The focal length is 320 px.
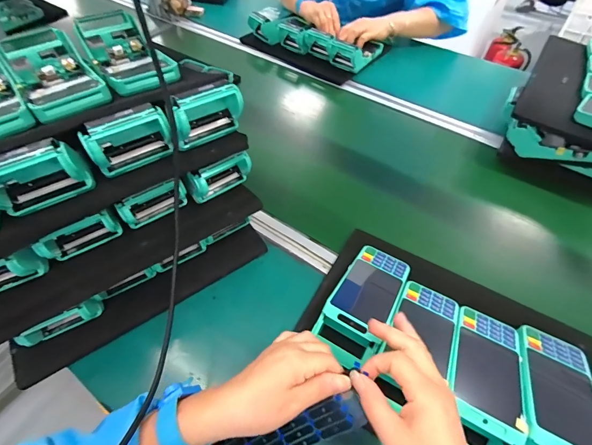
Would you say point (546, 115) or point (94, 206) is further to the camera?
point (546, 115)

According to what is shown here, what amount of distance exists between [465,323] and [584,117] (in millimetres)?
431

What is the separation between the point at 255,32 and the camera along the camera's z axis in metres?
0.87

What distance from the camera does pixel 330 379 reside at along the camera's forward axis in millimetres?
282

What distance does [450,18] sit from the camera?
0.83 meters

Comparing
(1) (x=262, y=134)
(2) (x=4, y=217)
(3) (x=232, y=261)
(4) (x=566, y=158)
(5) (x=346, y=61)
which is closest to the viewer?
(2) (x=4, y=217)

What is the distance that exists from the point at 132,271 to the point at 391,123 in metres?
0.74

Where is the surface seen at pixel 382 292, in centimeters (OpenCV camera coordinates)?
(11.2, 9.1, 42.1)

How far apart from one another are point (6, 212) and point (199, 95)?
0.689 ft

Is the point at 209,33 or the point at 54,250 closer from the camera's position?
the point at 54,250

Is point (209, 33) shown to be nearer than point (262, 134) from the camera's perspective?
No

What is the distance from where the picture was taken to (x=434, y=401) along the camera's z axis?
23.7cm

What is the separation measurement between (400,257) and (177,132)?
358 mm

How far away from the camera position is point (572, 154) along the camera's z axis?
54.9 cm

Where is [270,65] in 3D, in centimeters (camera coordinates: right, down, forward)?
(-6.6, -40.8, 83.9)

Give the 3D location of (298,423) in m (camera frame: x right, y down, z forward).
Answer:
(0.002, 0.196, 0.316)

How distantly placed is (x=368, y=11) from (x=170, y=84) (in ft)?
2.57

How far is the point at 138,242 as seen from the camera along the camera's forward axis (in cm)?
39.2

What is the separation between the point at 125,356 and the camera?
0.42 meters

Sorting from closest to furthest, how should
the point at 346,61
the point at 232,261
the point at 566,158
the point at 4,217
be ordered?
the point at 4,217 < the point at 232,261 < the point at 566,158 < the point at 346,61

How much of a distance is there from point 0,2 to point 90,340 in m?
1.21

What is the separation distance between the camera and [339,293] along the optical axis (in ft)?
1.33

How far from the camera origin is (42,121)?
0.31 m
